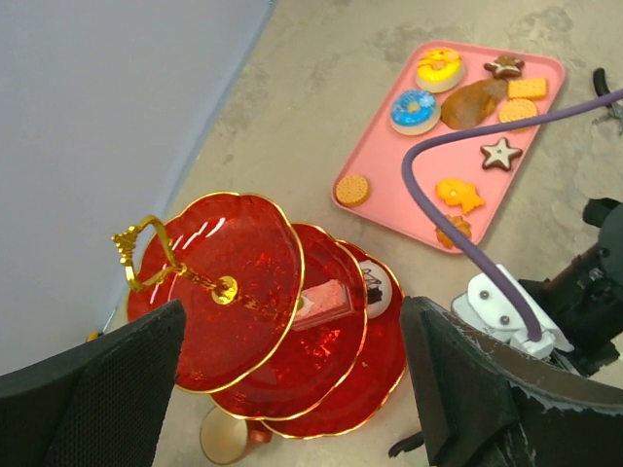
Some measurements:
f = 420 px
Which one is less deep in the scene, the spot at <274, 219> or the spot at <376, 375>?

The spot at <274, 219>

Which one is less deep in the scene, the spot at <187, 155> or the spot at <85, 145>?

The spot at <85, 145>

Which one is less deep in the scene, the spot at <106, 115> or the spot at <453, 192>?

The spot at <453, 192>

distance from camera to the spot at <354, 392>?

472 mm

